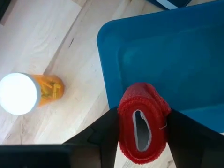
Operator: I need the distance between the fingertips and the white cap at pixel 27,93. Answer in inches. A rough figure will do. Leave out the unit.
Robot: 5
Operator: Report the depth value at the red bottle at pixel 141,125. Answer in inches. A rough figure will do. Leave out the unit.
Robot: 3
